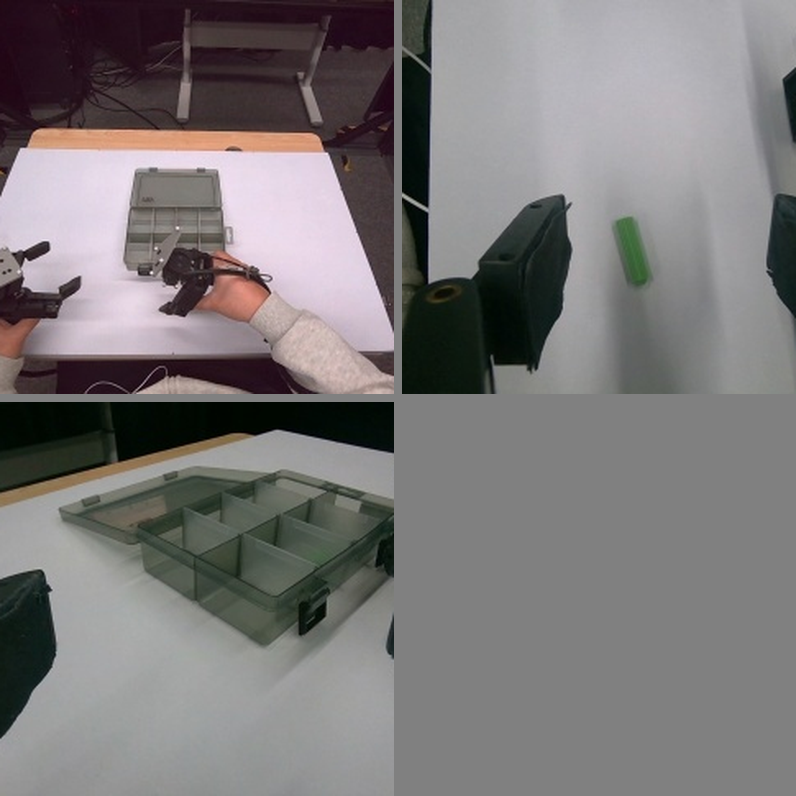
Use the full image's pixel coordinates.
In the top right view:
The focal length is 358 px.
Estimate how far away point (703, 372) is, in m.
0.131
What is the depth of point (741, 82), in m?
0.148
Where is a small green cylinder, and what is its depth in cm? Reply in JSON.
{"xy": [634, 250], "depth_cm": 13.3}
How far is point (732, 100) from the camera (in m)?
0.147
